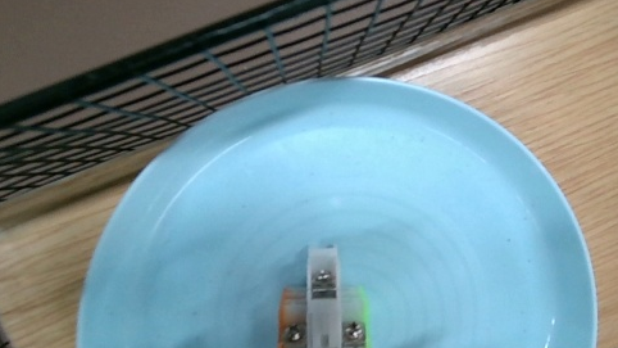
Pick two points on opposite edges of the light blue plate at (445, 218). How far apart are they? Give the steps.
Physical size: about 18.1 cm
Opposite edges: (86, 282), (592, 282)
Size in the image = 592 - 86 = 506 px
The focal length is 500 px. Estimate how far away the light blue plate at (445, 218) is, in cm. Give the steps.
Distance = focal length * physical size / size in the image = 500 * 18.1 / 506 = 17.9 cm
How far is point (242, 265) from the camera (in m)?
0.187
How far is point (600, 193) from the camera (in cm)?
20.9
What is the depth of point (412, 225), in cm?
19.5
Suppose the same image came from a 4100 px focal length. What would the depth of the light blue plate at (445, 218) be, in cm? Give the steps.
Distance = focal length * physical size / size in the image = 4100 * 18.1 / 506 = 146.7 cm
